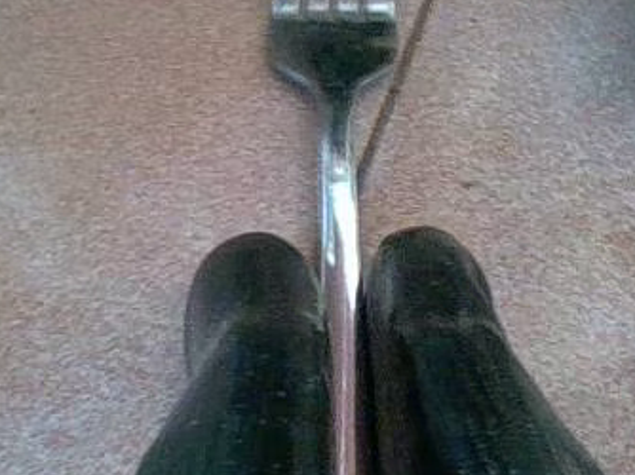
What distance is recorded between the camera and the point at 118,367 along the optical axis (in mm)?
106

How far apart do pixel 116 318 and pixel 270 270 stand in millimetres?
27

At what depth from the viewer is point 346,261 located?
119mm

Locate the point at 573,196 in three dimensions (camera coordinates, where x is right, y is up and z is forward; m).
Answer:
(0.041, 0.006, 0.124)

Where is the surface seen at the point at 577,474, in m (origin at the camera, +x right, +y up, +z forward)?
(0.021, -0.019, 0.063)

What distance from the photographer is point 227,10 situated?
154 mm

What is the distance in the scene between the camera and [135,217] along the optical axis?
12.2 cm

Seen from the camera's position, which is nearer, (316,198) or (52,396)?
(52,396)

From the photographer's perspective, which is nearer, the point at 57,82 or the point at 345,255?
the point at 345,255

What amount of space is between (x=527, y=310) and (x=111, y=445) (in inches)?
2.41

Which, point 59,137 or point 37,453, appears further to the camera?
point 59,137

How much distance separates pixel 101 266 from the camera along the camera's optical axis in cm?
11.7

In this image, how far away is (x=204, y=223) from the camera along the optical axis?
4.78 inches

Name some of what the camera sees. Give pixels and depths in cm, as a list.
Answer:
- fork (329,19): 15.0 cm

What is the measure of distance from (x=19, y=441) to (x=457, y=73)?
0.097 m

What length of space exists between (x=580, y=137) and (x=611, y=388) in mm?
47

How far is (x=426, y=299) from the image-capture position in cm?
9.0

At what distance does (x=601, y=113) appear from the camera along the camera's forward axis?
0.135m
